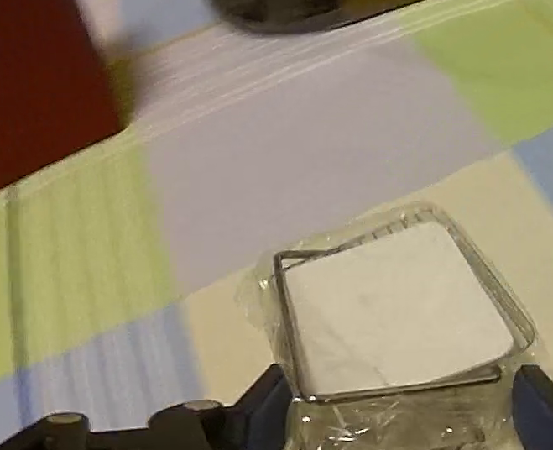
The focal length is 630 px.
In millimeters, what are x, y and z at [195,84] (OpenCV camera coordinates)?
(-43, -71, 314)

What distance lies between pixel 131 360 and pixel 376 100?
0.15m

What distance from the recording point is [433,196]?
0.775 ft

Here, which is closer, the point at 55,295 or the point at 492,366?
the point at 492,366

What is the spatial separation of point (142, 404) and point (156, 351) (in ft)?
0.07

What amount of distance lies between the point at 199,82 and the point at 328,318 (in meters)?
0.19

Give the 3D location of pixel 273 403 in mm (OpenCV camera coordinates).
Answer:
(-2, 37, 128)

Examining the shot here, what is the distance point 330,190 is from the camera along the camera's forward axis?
24.9 cm

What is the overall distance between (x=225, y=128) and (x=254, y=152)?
0.02 meters

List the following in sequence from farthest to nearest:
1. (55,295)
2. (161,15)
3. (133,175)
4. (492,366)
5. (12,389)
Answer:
(161,15)
(133,175)
(55,295)
(12,389)
(492,366)

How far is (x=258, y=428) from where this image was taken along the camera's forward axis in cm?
11.6

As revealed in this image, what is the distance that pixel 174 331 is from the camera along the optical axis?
0.22 metres

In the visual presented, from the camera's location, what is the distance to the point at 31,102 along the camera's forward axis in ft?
0.89

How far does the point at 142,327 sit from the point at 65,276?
4.8 cm

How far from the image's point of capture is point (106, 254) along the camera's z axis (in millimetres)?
254

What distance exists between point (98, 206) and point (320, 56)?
131 mm

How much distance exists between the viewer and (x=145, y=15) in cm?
37.2

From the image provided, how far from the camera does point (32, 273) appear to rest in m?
0.26

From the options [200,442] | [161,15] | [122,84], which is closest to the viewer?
[200,442]

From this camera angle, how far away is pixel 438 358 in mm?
148

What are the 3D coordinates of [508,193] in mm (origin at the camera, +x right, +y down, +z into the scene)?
(89, -12, 229)

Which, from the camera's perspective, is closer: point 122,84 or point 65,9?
point 65,9

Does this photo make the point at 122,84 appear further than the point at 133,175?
Yes
